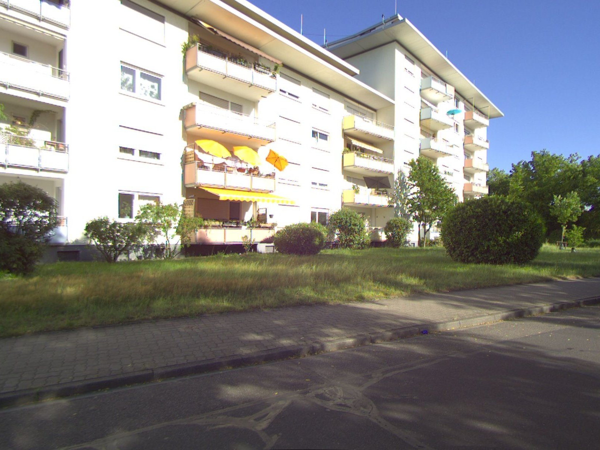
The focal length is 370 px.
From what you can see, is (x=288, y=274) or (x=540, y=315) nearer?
(x=540, y=315)

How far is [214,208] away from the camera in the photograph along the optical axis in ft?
68.1

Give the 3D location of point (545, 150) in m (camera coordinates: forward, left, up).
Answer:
(51.03, -34.38, 10.07)

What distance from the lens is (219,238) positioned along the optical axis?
18.9m

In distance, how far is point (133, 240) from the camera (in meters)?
14.1

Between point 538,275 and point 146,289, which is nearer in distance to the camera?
point 146,289

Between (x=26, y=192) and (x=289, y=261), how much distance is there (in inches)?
285

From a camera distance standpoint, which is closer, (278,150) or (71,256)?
(71,256)

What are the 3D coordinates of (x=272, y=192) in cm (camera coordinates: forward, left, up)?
(2052, 154, 172)

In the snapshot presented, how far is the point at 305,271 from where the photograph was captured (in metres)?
9.08

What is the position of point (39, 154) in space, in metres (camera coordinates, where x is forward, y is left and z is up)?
(14.17, 9.83, 2.57)

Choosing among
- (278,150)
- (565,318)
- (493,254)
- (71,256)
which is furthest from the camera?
(278,150)

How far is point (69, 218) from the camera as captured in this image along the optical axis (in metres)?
15.1

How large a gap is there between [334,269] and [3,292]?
22.1 feet

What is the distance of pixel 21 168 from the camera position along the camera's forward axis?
1390 centimetres

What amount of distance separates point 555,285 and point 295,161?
17.7 metres

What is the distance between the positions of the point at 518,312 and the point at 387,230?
2101 cm

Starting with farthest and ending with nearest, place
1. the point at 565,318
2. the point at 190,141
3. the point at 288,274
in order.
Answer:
the point at 190,141 > the point at 288,274 > the point at 565,318

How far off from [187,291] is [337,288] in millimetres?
3156

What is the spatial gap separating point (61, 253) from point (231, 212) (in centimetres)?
882

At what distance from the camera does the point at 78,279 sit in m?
7.52

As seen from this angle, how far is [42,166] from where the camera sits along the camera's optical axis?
1428 centimetres

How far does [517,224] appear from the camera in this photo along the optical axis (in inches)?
550
